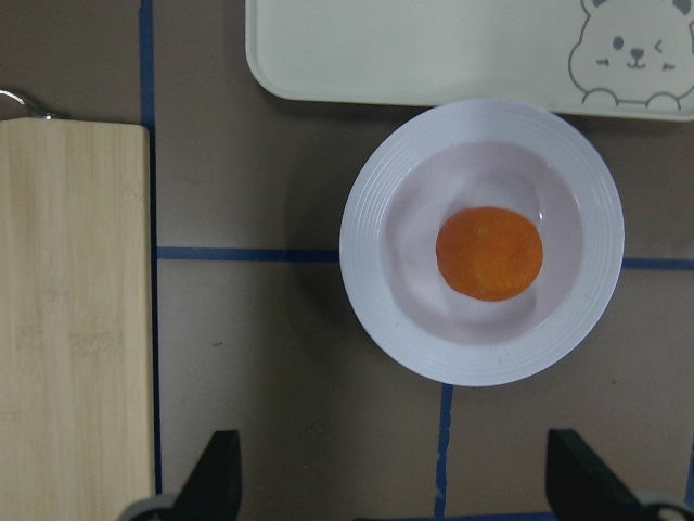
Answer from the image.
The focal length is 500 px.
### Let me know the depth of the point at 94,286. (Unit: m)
0.369 m

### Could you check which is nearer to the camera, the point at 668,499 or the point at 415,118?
The point at 415,118

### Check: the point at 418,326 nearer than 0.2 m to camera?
No

